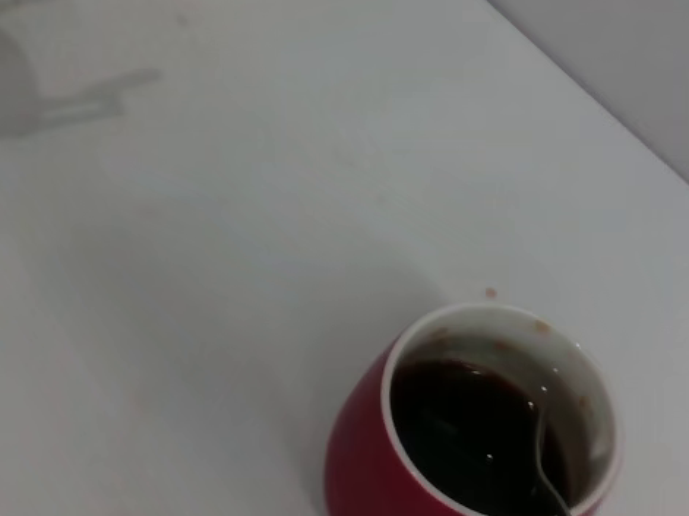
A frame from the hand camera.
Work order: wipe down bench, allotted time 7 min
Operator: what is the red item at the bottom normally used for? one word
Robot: Drinking
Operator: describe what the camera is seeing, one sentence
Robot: A red cup with a white inside holds dark liquid and a thin curved utensil, sitting on a pale surface with a few small brownish spots.
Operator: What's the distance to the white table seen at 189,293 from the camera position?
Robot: 380 millimeters.
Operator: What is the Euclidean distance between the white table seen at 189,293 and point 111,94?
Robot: 116 millimeters.
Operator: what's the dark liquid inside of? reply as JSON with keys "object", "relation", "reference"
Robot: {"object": "dark liquid", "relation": "in", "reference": "red cup"}
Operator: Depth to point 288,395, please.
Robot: 362 millimeters.
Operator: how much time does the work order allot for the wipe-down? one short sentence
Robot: The work order allots 7 min.
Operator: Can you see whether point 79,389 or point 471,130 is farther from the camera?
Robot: Point 471,130.
